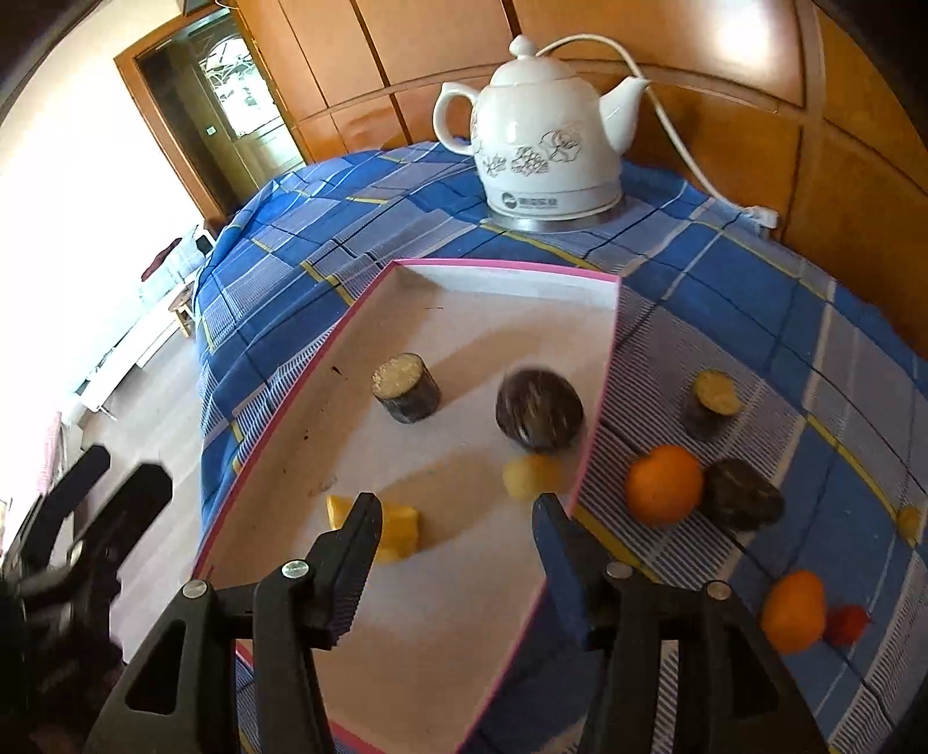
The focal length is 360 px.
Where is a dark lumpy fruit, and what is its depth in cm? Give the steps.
Position in the image: (539, 409)
Endpoints: (499, 387), (577, 432)
Span in pixels = √((577 − 499)² + (432 − 387)²) = 90 px
Actual span ≈ 4.5 cm
Depth = focal length × actual span ÷ span in pixels = 360 × 4.5 ÷ 90 = 18.0 cm
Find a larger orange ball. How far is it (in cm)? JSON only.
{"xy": [665, 480], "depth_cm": 13.2}
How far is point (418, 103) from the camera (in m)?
0.533
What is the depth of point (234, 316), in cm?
39.5
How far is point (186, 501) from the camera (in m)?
1.011
